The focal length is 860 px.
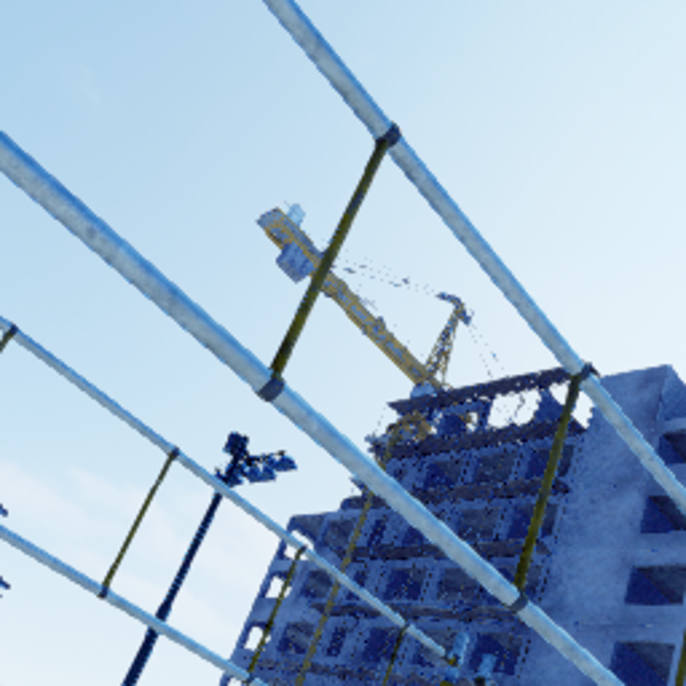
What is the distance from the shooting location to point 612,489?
149 ft

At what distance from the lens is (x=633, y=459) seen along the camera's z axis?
45700mm

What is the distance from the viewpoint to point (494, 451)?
5340 cm

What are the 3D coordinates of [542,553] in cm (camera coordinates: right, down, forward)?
(1071, 1148, 4508)

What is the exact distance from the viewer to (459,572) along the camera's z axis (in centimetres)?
5043

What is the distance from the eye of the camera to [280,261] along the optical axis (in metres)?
74.5

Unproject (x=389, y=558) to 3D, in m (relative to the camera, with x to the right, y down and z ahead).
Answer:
(2.94, 13.82, 52.75)

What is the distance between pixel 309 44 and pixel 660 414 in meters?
48.9

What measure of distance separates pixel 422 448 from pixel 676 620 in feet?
73.2

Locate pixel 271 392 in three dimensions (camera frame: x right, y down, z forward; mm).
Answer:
(-95, 72, 1135)

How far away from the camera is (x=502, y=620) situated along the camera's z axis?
43784mm

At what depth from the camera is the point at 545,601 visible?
4310cm

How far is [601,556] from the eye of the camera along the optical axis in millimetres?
42790

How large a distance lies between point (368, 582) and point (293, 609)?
21.4 ft

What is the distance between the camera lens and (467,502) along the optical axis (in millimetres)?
51918
